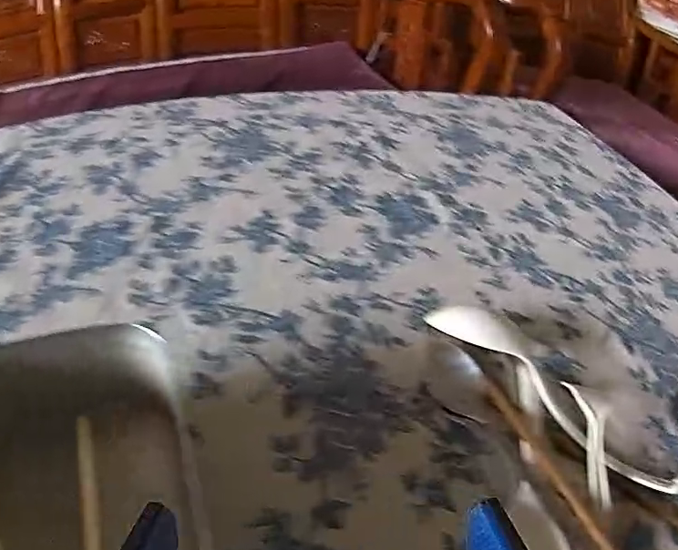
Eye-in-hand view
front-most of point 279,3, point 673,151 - Point 673,151.
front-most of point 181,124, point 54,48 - Point 181,124.
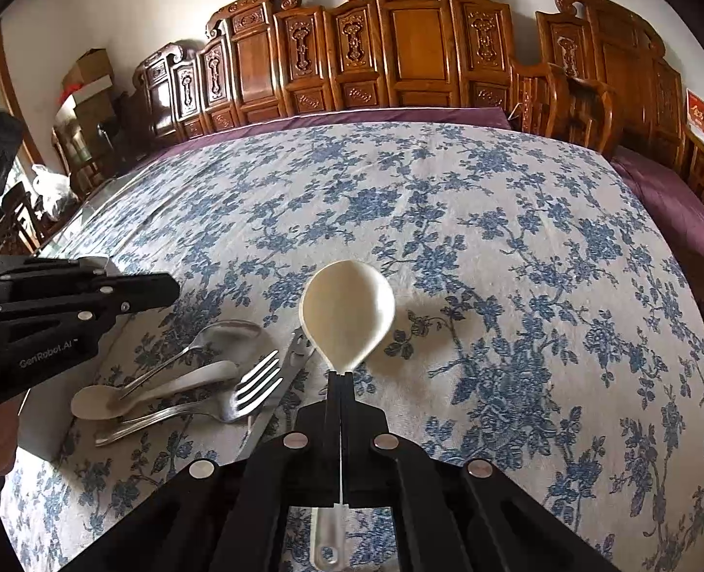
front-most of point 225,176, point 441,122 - Point 225,176.
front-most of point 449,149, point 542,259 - Point 542,259.
